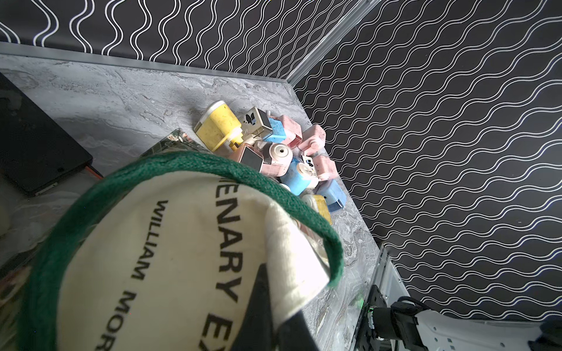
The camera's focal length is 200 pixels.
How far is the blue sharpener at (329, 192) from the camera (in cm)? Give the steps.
True size ≈ 9.0 cm
Opposite edges: (323, 183), (341, 208)
Size in the image = sqrt((341 - 323)^2 + (208 - 183)^2) = 31 px
Distance = focal length * true size / size in the image = 200 * 9.0 / 31 = 58.1 cm
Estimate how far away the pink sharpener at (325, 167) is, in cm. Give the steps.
True size ≈ 7.6 cm
Opposite edges: (321, 155), (329, 179)
Size in the image = sqrt((329 - 321)^2 + (179 - 155)^2) = 25 px
Distance = focal length * true size / size in the image = 200 * 7.6 / 25 = 60.8 cm
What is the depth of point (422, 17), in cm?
58.4
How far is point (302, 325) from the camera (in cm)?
6.1
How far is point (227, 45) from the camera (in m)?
0.512
